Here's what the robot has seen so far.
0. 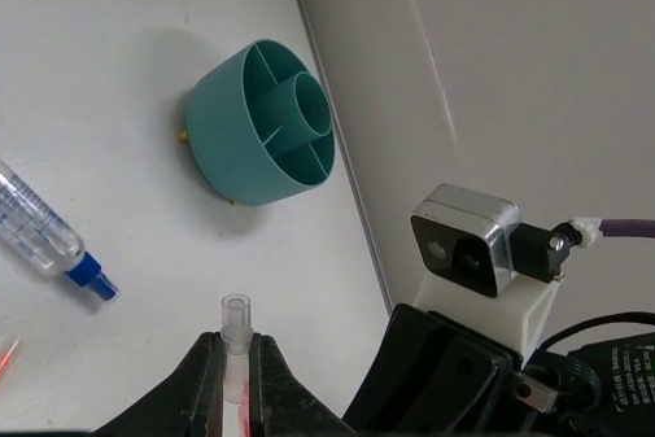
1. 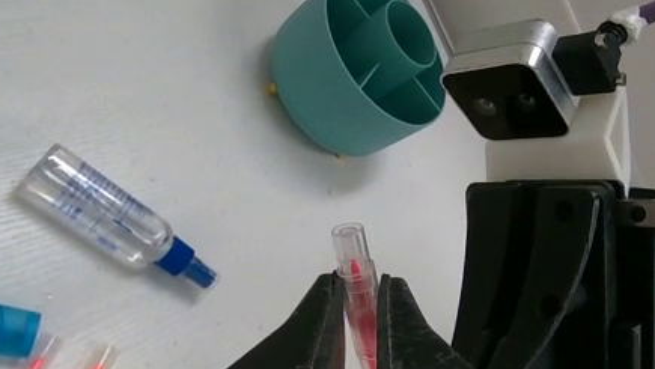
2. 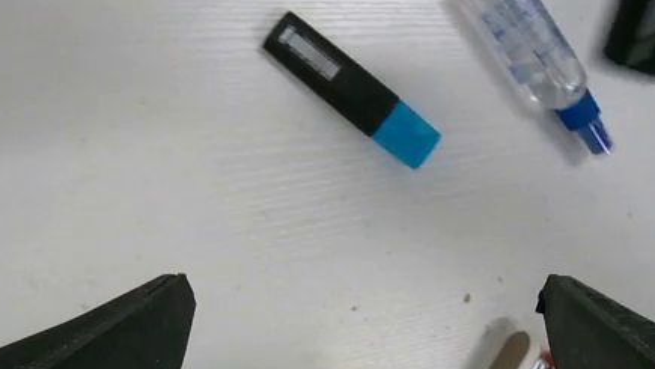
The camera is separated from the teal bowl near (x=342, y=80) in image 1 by 0.457 metres.
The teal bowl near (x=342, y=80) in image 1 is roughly 0.145 metres across.
